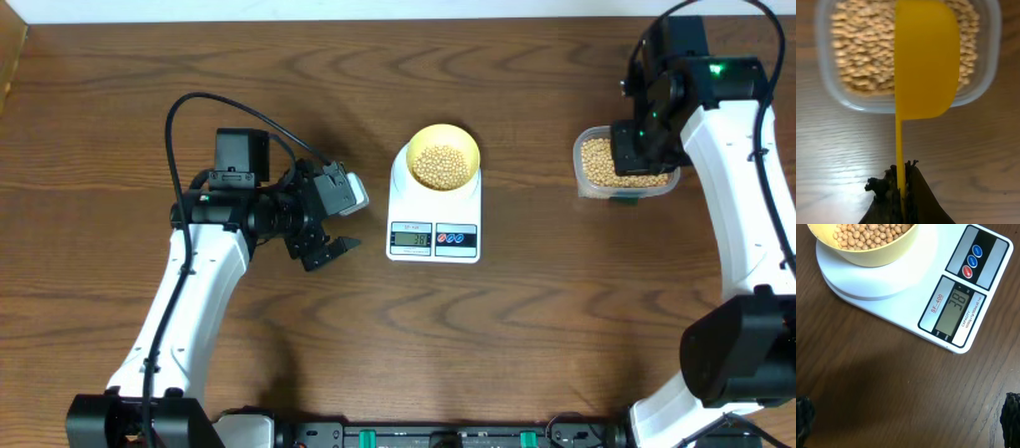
Can you measure the surface at column 891, row 123 to the surface at column 950, row 200 (centimeters)?
Approx. 16.3 cm.

Can you measure the surface at column 807, row 50 to the surface at column 938, row 193 (centimeters)?
Approx. 27.2 cm.

Can you measure the surface at column 916, row 133 to the surface at column 807, row 120 (centimeters)?
Approx. 14.3 cm.

depth from camera for the surface at column 807, row 50
I need it in centimeters.
Approx. 22.7 cm.

What's the camera depth reading for the surface at column 938, row 193 (centimeters)?
Approx. 32.2 cm.

Quick one: depth of the surface at column 814, row 211 (centimeters)?
Approx. 29.0 cm.

